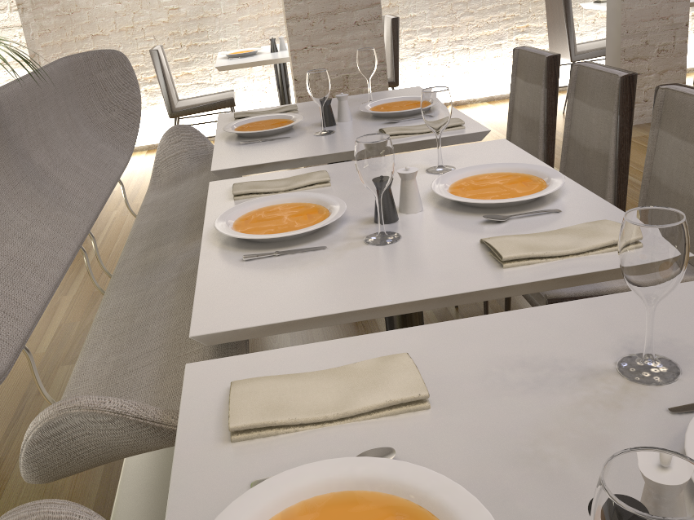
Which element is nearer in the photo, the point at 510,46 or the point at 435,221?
the point at 435,221

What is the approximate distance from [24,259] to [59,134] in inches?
39.5

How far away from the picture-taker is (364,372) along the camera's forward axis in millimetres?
1073

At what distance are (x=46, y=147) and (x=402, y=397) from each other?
80.9 inches

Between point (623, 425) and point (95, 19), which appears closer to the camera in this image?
point (623, 425)

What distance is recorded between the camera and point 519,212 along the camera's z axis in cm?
166

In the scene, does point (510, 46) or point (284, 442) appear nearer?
point (284, 442)

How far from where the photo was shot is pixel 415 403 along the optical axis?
1000 mm

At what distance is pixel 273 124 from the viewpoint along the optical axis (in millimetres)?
2795

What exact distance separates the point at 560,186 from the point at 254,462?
3.51ft

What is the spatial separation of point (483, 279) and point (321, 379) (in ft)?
1.38

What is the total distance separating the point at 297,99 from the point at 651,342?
4022mm

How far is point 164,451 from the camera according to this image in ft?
7.20

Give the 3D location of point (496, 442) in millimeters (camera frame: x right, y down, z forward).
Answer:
(186, 227, 920)

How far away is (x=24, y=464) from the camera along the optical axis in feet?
4.31

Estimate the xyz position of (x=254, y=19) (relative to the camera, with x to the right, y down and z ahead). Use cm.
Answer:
(-77, -201, 595)

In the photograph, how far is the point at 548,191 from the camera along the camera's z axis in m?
1.67

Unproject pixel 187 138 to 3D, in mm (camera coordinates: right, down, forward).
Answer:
(-777, -591, 3485)

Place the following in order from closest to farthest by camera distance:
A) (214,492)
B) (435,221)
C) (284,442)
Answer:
(214,492)
(284,442)
(435,221)

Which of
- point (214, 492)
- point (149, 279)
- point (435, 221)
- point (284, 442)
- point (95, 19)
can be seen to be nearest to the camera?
point (214, 492)

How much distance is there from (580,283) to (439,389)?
47 centimetres

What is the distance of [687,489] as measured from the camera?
54 cm

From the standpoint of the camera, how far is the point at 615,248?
4.61ft
